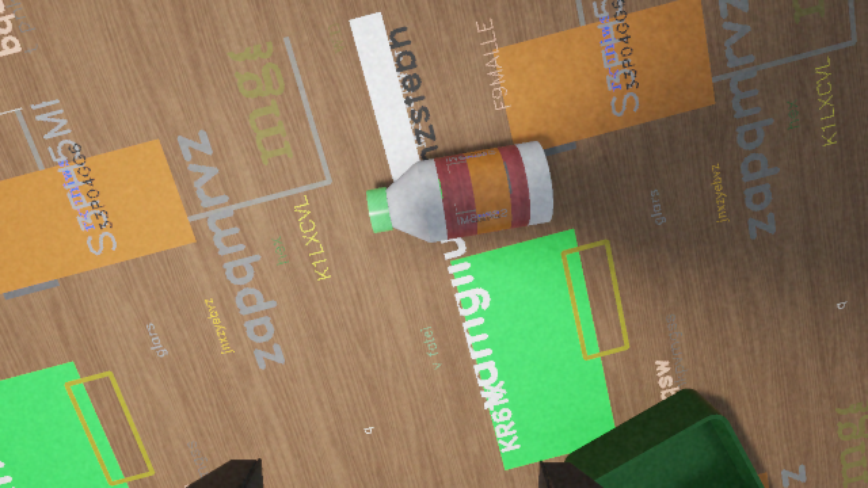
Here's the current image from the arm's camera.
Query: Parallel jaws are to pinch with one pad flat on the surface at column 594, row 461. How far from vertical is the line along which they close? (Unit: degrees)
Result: 90
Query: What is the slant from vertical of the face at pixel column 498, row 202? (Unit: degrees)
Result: 81
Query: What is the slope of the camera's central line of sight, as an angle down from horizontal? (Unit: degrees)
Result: 77
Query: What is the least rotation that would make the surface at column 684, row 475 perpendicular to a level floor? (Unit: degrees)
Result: 90
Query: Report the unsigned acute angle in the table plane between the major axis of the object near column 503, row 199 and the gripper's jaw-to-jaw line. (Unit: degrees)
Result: 9
